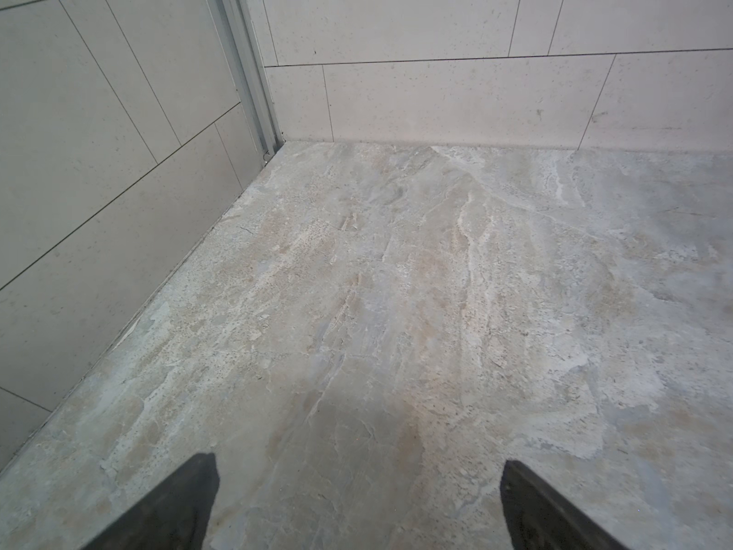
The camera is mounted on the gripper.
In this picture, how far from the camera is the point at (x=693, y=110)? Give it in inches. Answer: 13.0 in
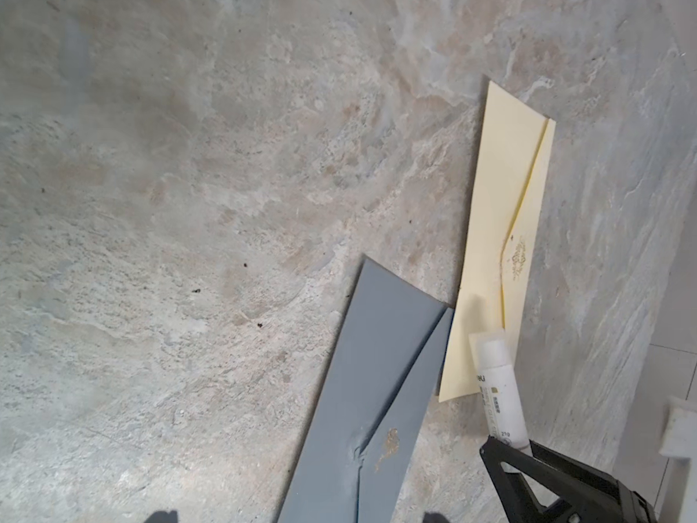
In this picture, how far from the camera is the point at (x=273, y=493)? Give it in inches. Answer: 8.6 in
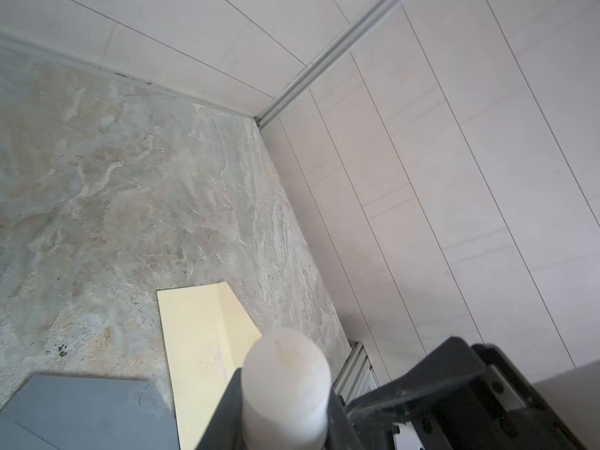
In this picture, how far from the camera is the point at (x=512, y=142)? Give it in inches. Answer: 23.1 in
